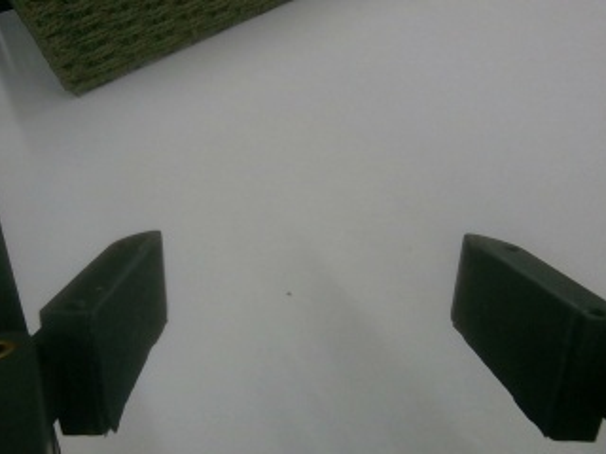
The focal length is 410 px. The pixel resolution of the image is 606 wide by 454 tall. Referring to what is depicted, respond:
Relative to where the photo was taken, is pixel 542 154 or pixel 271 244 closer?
pixel 271 244

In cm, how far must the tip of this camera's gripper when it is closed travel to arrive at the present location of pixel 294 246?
12.0

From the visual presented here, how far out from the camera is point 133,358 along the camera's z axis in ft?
0.257

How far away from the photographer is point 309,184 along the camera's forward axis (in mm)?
259

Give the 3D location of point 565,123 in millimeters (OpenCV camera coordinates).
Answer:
(170, -67, 281)

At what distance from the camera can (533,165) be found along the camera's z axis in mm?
260

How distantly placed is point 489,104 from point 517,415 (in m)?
0.204

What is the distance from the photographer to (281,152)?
0.904 feet

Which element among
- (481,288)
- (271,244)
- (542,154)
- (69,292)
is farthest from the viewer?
(542,154)

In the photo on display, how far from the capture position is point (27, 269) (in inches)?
9.08

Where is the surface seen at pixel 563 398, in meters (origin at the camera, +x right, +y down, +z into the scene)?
(0.044, 0.029, 0.074)

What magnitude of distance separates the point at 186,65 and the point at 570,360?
1.122ft

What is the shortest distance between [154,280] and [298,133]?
0.695 ft

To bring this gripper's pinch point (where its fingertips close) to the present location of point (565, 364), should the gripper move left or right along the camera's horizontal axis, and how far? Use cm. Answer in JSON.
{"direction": "right", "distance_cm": 4.4}

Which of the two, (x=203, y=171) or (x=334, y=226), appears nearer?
(x=334, y=226)

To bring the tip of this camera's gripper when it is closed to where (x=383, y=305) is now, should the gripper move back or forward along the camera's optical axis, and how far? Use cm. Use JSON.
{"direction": "forward", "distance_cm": 9.8}

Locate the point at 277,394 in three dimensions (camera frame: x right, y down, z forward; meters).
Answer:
(-0.012, 0.077, 0.187)

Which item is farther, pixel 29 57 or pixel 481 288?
pixel 29 57

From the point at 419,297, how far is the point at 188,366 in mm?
119

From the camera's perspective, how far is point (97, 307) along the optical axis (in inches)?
2.55

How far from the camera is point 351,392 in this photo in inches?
7.36

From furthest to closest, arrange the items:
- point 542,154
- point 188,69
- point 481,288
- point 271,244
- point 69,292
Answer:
point 188,69
point 542,154
point 271,244
point 481,288
point 69,292

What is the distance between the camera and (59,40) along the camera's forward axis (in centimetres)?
29.0

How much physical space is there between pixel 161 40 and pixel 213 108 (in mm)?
90

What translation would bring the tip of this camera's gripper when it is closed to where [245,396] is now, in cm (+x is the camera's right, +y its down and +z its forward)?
(-2.7, 7.1, 7.5)

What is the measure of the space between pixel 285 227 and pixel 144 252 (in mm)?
156

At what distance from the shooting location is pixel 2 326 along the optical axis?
27.3 cm
